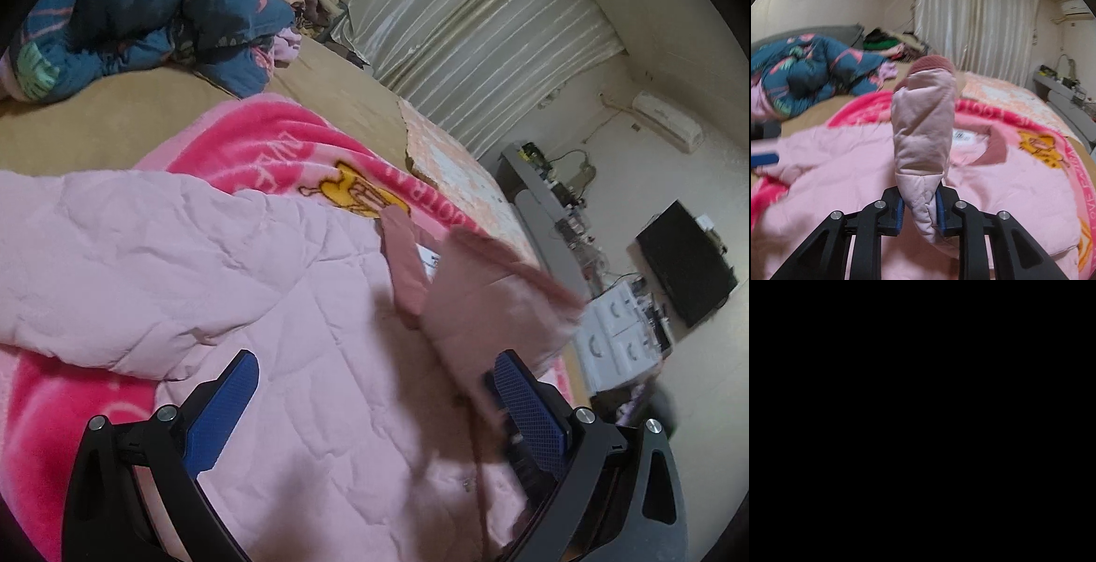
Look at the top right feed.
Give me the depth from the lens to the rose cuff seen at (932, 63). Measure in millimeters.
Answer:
~80mm
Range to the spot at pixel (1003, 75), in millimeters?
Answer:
~2108mm
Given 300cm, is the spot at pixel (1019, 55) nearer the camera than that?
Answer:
Yes
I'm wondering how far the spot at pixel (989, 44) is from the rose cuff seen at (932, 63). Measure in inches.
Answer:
~102.6in
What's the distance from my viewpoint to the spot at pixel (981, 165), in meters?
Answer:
~0.251m
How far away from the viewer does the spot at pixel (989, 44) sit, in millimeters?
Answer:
~1843mm
